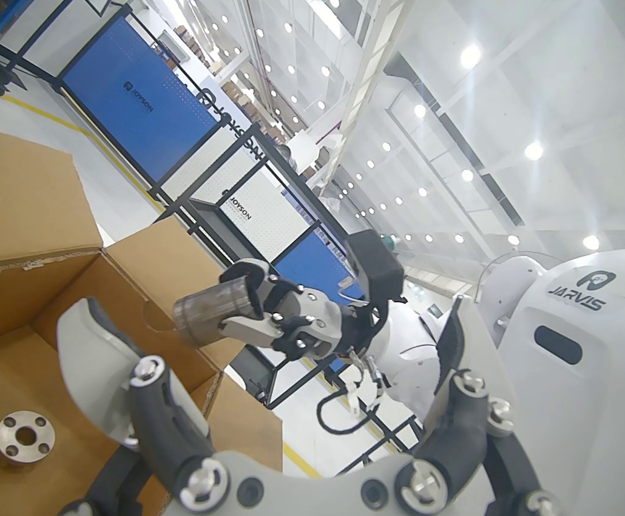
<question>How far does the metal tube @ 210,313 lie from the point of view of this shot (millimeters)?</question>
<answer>249</answer>
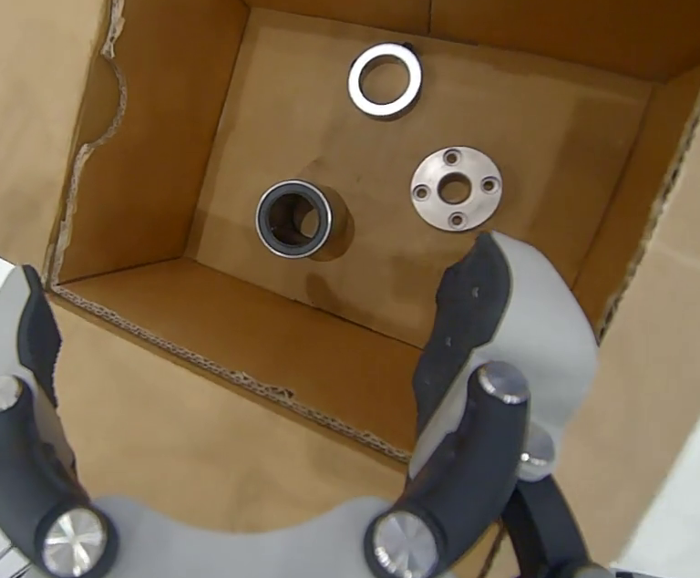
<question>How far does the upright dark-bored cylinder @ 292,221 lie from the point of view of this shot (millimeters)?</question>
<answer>308</answer>
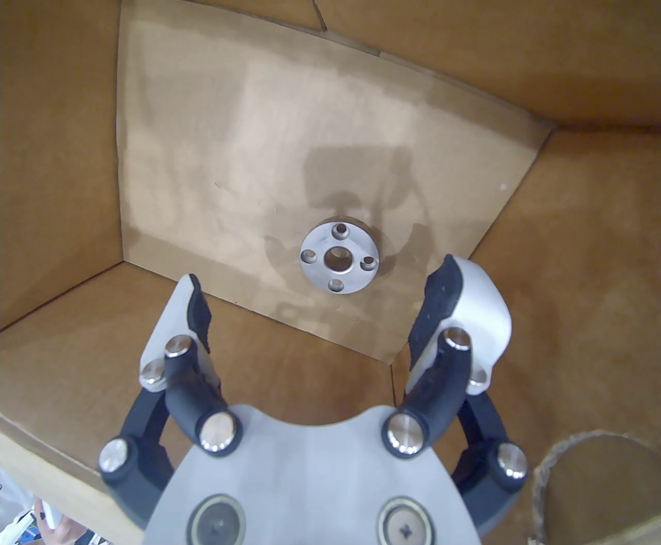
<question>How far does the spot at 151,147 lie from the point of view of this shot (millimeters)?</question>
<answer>186</answer>
